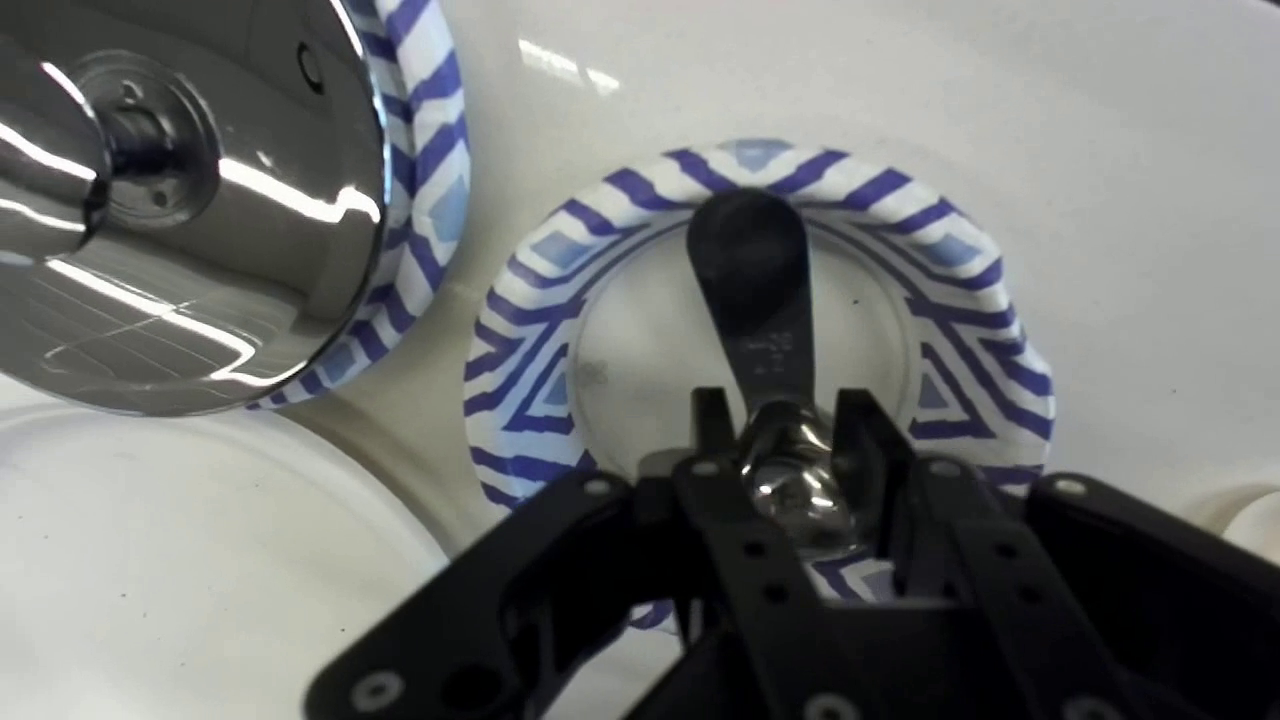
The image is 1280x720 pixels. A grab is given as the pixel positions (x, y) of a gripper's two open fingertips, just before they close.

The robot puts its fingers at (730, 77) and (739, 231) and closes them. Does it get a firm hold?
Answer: Yes

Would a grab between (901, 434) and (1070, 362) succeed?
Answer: No

